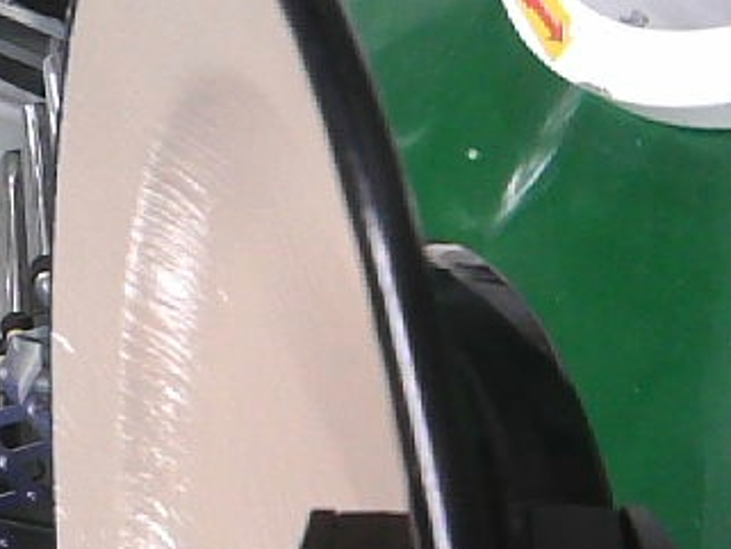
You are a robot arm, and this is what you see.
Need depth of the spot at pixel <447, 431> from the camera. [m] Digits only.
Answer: 0.100
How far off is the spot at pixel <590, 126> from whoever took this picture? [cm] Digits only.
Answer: 65.5
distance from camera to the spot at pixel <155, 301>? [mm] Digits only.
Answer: 231
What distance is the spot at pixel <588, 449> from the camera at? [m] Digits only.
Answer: 0.136
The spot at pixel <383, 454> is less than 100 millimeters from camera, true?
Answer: no
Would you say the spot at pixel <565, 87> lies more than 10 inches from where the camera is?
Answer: yes
